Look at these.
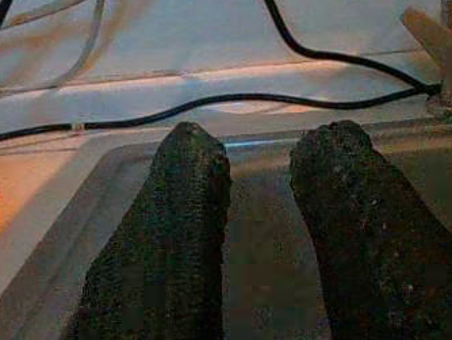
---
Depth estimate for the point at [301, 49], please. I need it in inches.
approximately 13.7 in
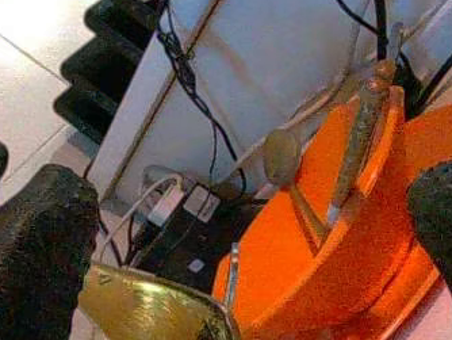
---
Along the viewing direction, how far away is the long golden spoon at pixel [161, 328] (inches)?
approximately 7.9 in
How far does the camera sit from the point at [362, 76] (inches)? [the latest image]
approximately 18.3 in
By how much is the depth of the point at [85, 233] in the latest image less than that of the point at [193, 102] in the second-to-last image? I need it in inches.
12.8 in
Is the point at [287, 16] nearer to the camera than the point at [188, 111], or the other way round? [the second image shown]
the point at [287, 16]
